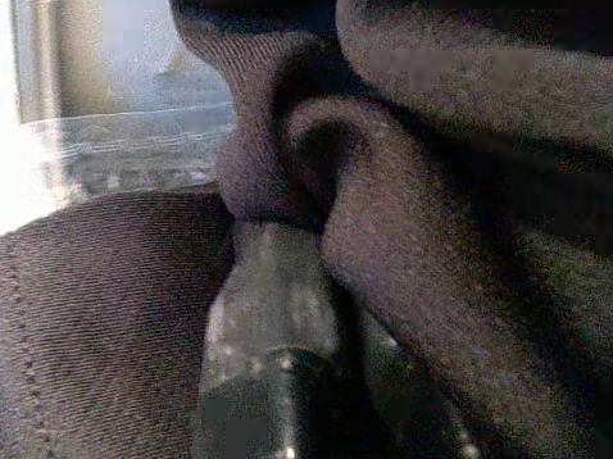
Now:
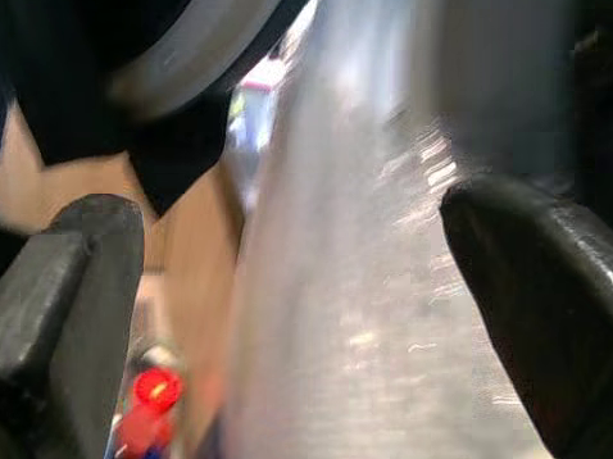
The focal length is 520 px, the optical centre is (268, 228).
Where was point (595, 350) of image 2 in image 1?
on the gripper
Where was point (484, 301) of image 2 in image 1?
on the gripper
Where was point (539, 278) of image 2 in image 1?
on the gripper
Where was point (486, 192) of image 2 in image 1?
on the gripper
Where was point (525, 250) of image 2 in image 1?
on the gripper
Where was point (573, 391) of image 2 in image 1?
on the gripper
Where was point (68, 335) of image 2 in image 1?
on the gripper
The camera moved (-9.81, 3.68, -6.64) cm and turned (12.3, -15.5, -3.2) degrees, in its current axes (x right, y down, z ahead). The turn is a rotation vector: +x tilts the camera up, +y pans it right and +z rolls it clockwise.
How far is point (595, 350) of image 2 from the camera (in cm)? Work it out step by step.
In image 1: it moves with the camera, so can't triangulate
Depth by eye ≈ 6.3 cm
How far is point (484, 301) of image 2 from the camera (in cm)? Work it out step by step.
In image 1: it moves with the camera, so can't triangulate
Depth by eye ≈ 9.0 cm
